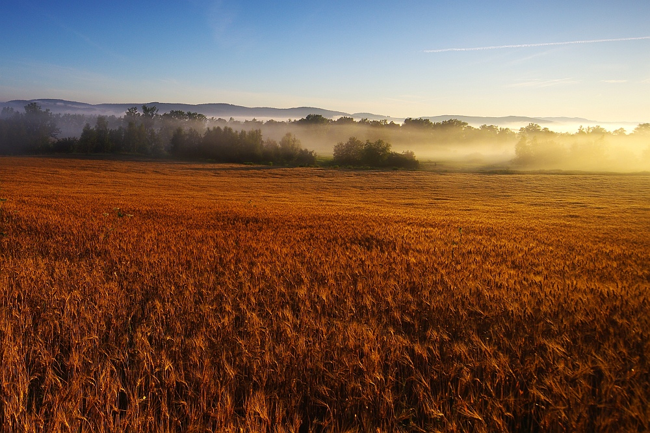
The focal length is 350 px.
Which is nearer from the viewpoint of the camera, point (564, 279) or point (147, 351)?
point (147, 351)

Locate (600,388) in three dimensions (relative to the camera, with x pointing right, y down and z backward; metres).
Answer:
(1.91, 1.19, -2.46)

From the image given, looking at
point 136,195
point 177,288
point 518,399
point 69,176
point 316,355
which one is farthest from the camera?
point 69,176

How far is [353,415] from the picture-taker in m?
2.32

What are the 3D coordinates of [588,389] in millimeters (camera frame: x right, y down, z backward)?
(1760, 1150, -2365)

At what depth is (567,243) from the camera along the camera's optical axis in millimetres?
9398

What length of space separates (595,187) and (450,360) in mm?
48516

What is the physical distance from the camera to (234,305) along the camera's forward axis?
4.08 metres

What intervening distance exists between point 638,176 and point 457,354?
65.4m

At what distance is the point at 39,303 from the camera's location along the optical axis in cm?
393

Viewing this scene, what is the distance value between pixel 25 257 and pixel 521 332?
7.37 meters

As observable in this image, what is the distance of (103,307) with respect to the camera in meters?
3.79

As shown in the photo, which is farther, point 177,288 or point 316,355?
point 177,288

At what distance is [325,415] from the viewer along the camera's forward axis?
2.30 m

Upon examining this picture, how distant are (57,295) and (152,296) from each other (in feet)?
3.23

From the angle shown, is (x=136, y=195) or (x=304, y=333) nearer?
(x=304, y=333)

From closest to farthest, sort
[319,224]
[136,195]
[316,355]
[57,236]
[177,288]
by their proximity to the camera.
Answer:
[316,355]
[177,288]
[57,236]
[319,224]
[136,195]

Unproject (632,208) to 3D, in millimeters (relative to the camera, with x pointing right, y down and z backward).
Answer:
(20412, -562, -23547)

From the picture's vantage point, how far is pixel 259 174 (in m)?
55.6

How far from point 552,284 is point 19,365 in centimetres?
594

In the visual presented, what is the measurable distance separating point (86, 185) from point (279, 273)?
34130 millimetres

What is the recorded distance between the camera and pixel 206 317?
3.63 m

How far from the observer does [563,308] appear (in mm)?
3975
